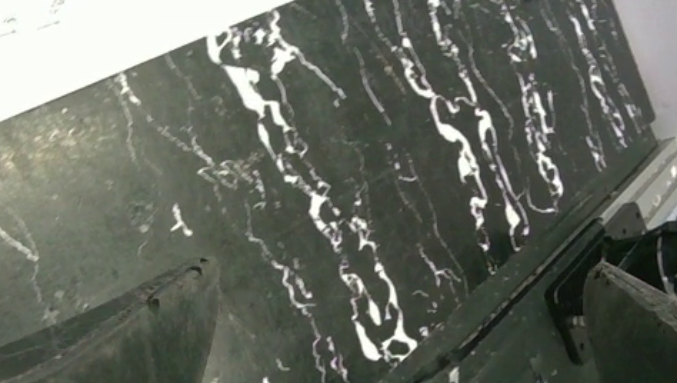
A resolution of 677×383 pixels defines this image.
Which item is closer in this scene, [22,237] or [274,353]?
[22,237]

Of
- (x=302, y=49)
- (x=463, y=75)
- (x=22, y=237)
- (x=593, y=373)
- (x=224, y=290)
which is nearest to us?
(x=22, y=237)

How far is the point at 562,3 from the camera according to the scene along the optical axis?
1.965ft

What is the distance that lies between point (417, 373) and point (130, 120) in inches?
8.71

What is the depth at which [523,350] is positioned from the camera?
1.474 feet

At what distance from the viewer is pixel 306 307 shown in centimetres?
33.5

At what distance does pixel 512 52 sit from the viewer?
20.50 inches

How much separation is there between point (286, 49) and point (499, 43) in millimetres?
225

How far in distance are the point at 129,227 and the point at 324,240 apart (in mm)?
108

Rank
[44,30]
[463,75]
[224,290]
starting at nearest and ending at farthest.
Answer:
1. [44,30]
2. [224,290]
3. [463,75]

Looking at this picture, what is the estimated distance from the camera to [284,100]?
35.4 cm

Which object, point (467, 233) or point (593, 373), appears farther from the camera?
point (593, 373)

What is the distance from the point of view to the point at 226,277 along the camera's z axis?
30.9 cm

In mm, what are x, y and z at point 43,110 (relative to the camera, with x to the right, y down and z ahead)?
(-122, -34, 273)

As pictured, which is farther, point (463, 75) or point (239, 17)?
point (463, 75)

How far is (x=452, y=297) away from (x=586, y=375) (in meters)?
0.173

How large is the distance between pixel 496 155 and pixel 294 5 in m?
0.199

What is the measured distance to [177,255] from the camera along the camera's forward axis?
11.68 inches

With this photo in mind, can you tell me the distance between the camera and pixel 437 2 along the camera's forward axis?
1.524ft

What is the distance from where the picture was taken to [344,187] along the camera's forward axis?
1.211ft

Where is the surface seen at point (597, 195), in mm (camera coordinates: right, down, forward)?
(250, 3, 570)

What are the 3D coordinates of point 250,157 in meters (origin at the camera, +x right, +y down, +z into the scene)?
(-0.045, -0.018, 0.332)

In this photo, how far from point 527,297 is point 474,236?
0.076m
